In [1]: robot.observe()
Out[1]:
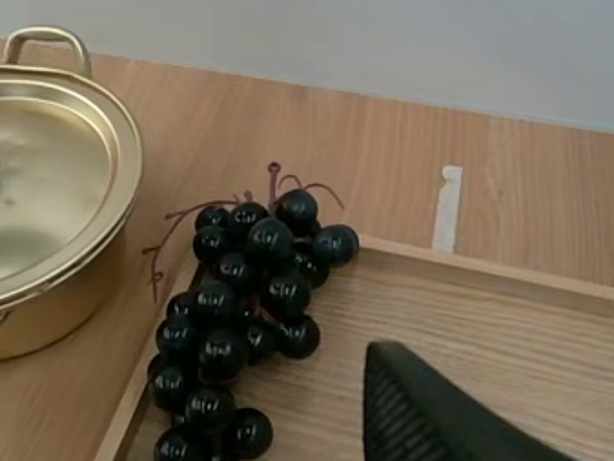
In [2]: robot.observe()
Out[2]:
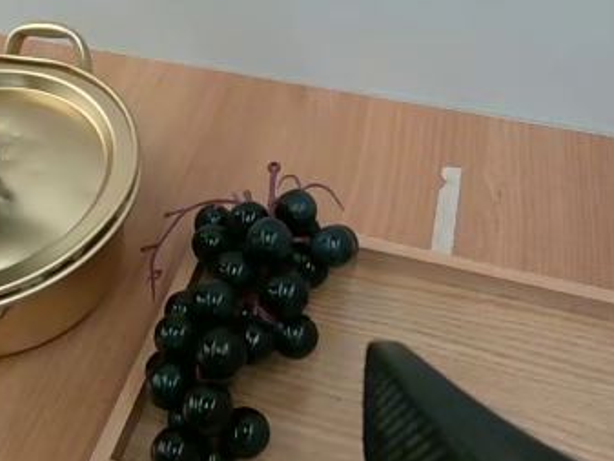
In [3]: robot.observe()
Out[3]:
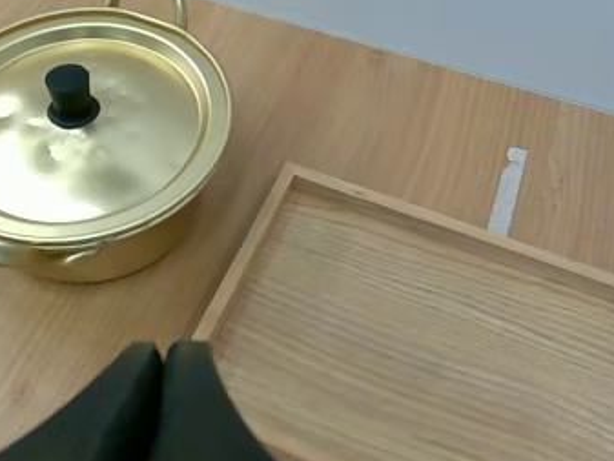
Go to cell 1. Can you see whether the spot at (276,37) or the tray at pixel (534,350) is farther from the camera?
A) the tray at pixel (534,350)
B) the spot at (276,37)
B) the spot at (276,37)
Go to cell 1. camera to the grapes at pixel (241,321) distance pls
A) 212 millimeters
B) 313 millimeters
B) 313 millimeters
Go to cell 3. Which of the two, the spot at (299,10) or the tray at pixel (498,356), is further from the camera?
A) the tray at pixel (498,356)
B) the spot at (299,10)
B) the spot at (299,10)
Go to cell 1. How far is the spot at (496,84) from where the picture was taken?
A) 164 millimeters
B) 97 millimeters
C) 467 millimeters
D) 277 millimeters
C) 467 millimeters
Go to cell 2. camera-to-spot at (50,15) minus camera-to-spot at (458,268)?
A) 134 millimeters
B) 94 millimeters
A) 134 millimeters
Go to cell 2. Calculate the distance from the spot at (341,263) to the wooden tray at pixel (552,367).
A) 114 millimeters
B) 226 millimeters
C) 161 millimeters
A) 114 millimeters
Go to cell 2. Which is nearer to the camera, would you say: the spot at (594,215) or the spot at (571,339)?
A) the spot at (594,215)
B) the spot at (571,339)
B) the spot at (571,339)
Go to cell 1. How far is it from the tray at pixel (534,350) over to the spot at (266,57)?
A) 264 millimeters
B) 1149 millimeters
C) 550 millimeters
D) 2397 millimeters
A) 264 millimeters
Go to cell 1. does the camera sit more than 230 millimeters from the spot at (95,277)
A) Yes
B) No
A) Yes
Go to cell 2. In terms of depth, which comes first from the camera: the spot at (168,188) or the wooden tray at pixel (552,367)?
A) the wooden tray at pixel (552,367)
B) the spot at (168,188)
A) the wooden tray at pixel (552,367)
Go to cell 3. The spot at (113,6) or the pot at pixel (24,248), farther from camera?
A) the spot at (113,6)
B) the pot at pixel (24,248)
A) the spot at (113,6)
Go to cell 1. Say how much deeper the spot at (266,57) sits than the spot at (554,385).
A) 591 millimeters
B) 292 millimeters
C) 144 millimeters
C) 144 millimeters
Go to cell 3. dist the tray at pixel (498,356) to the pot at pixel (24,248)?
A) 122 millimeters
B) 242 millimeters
B) 242 millimeters
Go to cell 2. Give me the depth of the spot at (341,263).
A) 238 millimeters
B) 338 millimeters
B) 338 millimeters
